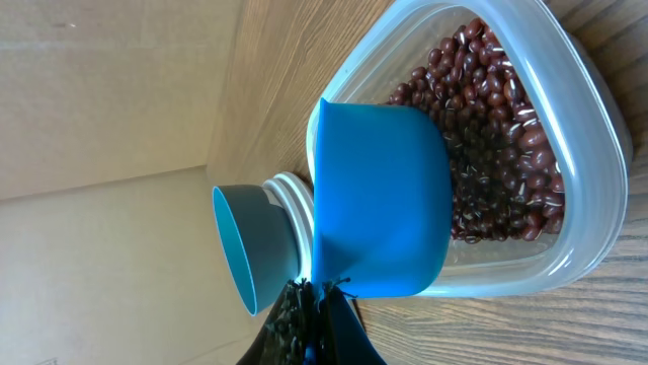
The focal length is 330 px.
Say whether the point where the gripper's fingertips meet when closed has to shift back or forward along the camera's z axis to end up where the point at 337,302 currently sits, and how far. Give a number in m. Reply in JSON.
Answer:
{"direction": "back", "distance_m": 0.017}

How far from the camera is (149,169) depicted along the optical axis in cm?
101.4

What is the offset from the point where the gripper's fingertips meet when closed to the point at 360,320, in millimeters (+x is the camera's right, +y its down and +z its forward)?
(45, 124, 277)

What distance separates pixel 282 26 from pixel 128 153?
0.674 m

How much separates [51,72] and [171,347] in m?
0.865

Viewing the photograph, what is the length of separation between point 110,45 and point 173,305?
2.740 feet

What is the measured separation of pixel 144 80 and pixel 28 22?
0.187 metres

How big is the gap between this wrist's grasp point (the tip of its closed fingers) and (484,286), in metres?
0.061

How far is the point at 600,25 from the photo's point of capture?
0.427 feet

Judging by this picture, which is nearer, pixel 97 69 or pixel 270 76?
pixel 270 76

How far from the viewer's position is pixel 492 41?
118 mm

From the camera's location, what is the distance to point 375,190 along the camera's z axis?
0.345 ft

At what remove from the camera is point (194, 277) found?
3.546ft

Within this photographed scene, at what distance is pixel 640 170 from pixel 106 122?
2.612ft

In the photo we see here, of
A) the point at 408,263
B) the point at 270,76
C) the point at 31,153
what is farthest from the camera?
the point at 31,153

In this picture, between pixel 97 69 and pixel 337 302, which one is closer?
pixel 337 302

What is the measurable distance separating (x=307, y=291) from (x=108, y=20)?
19.92 inches

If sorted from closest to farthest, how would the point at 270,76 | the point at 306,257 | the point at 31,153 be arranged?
1. the point at 306,257
2. the point at 270,76
3. the point at 31,153

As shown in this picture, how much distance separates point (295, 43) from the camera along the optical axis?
35.4 cm

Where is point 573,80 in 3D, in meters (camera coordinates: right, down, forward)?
(0.066, -0.026, 0.085)

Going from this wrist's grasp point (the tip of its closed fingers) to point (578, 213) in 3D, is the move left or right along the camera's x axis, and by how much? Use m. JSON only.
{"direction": "right", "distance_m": 0.068}

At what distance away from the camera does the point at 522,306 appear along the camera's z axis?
18.8 centimetres

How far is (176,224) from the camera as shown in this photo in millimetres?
1085

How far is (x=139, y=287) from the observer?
100.5 cm

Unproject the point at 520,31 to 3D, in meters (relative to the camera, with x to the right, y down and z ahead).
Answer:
(0.054, -0.040, 0.088)

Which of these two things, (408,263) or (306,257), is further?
(306,257)

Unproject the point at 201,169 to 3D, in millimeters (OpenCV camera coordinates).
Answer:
(-414, -38, 1140)
